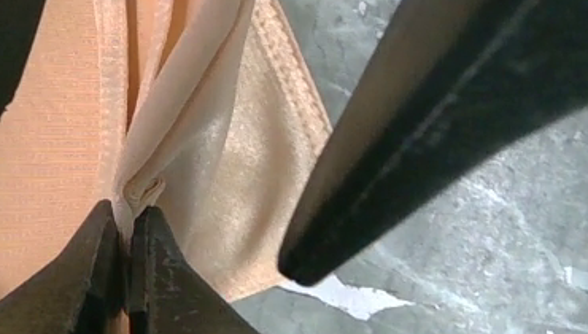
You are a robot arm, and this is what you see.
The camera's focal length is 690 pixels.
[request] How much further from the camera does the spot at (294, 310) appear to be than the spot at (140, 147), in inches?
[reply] Roughly 1.7 in
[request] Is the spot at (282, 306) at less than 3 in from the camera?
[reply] No
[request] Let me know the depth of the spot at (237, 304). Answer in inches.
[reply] Roughly 7.7 in
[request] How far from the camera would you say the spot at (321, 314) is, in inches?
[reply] Roughly 7.7 in
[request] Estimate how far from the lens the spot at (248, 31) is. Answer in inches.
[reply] Roughly 6.8 in
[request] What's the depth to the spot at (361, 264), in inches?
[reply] Roughly 7.6 in
